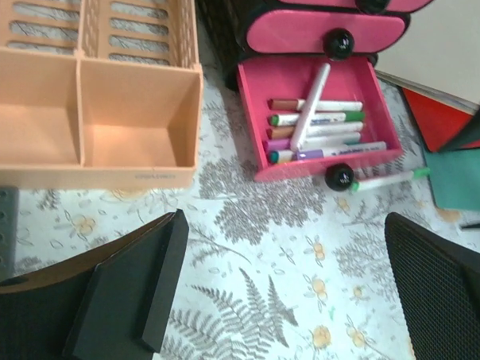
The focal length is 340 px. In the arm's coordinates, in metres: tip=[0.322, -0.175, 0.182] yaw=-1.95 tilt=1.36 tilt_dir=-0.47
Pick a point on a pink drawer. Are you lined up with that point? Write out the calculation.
Pink drawer: pixel (285, 30)
Going straight down, the gripper lands at: (211, 279)
Offset right in the image: about 0.028 m
Offset up in the image: about 0.205 m
Image right, in the arm's axes = (cos(yaw), sin(yaw)) = (cos(-1.95), sin(-1.95)) = (-0.370, -0.929)
Image up, in the arm's axes = (-sin(yaw), cos(yaw)) = (0.929, -0.370)
Move = offset right * image right + offset up * image up = 0.028 * (-0.370, -0.929) + 0.205 * (0.929, -0.370) = (0.180, -0.102) m
Goal = tip + move = (0.322, -0.175) + (0.180, -0.102) = (0.502, -0.277) m
Distance to move = sqrt(0.180^2 + (-0.102)^2) = 0.207 m
Lined up (within 0.02 m)? 0.207 >= 0.02, so no
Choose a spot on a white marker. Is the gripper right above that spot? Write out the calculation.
White marker: pixel (318, 86)
Going straight down, the gripper lands at: (211, 279)
Offset right in the image: about 0.089 m
Offset up in the image: about 0.206 m
Image right, in the arm's axes = (cos(yaw), sin(yaw)) = (cos(-1.95), sin(-1.95)) = (-0.370, -0.929)
Image up, in the arm's axes = (-sin(yaw), cos(yaw)) = (0.929, -0.370)
Move = offset right * image right + offset up * image up = 0.089 * (-0.370, -0.929) + 0.206 * (0.929, -0.370) = (0.158, -0.159) m
Goal = tip + move = (0.322, -0.175) + (0.158, -0.159) = (0.480, -0.334) m
Distance to move = sqrt(0.158^2 + (-0.159)^2) = 0.224 m
Lined up (within 0.02 m)? 0.224 >= 0.02, so no
